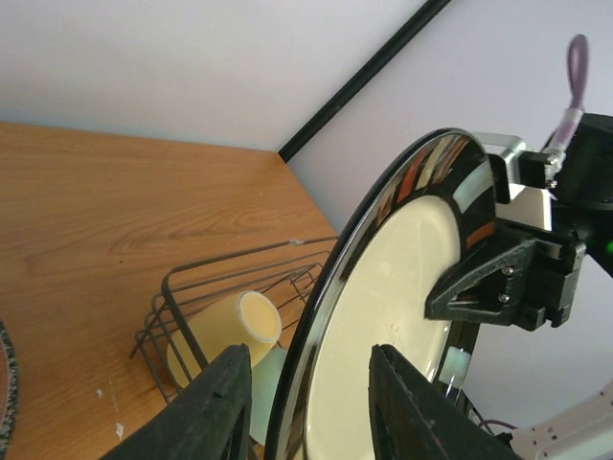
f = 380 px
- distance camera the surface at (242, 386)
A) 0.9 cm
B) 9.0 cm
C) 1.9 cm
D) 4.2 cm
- B) 9.0 cm
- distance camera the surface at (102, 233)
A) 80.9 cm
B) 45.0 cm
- B) 45.0 cm
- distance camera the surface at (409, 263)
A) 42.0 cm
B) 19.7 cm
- B) 19.7 cm
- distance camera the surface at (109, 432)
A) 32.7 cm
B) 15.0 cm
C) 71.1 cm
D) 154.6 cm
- A) 32.7 cm
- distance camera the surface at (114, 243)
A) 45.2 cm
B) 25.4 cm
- A) 45.2 cm
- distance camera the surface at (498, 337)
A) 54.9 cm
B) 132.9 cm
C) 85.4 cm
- C) 85.4 cm
